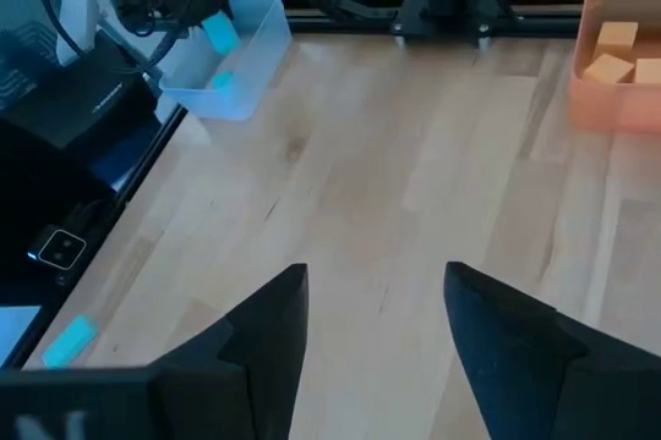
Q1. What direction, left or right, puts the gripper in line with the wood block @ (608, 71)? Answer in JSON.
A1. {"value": "right"}

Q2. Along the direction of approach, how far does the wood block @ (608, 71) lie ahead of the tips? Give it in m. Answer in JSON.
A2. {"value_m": 0.297}

